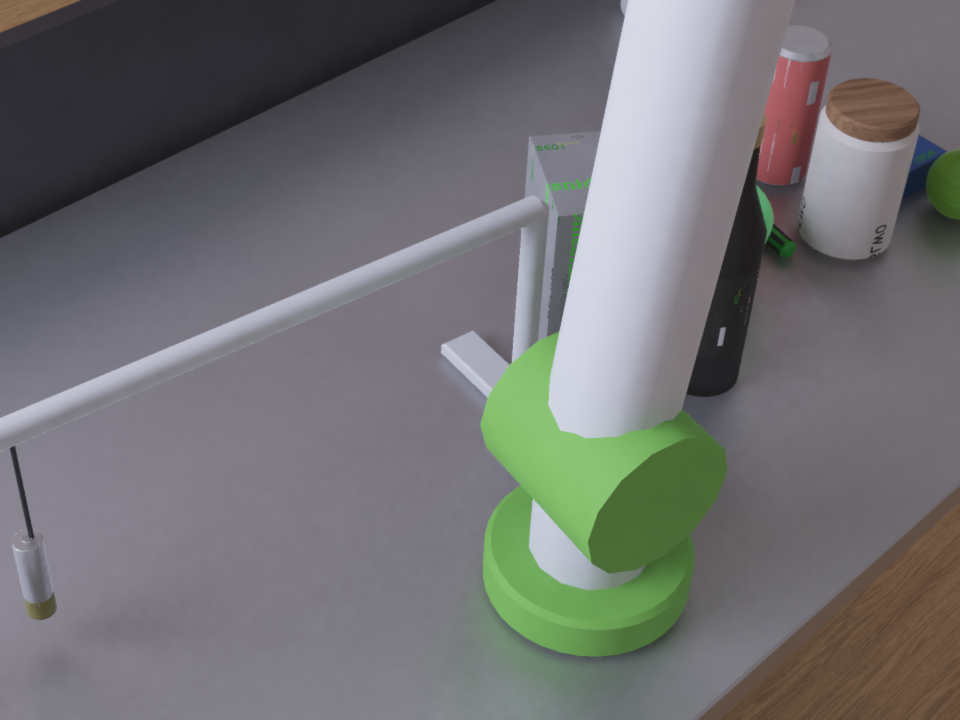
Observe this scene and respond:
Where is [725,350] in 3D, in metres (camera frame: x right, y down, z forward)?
(0.180, -0.007, 1.215)

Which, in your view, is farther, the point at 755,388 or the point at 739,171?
the point at 755,388

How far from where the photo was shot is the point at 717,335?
1.203 m

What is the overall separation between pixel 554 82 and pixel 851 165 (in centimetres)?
34.9

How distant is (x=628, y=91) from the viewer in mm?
847

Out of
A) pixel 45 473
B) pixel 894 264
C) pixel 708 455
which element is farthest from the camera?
pixel 894 264

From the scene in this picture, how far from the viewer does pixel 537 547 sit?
106.4 centimetres

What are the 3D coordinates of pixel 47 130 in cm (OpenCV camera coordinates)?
(-34.6, -18.3, 132.6)

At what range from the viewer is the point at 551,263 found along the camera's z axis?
117.5cm

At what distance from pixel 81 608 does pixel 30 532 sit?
4.16 inches

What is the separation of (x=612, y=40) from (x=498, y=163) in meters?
0.238

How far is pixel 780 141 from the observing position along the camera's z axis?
1408 millimetres

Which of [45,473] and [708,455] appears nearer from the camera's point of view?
[708,455]

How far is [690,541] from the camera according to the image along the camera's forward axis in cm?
109.3

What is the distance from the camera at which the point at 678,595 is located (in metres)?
1.061

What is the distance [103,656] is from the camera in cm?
104.6

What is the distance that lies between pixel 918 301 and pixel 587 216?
1.701 feet
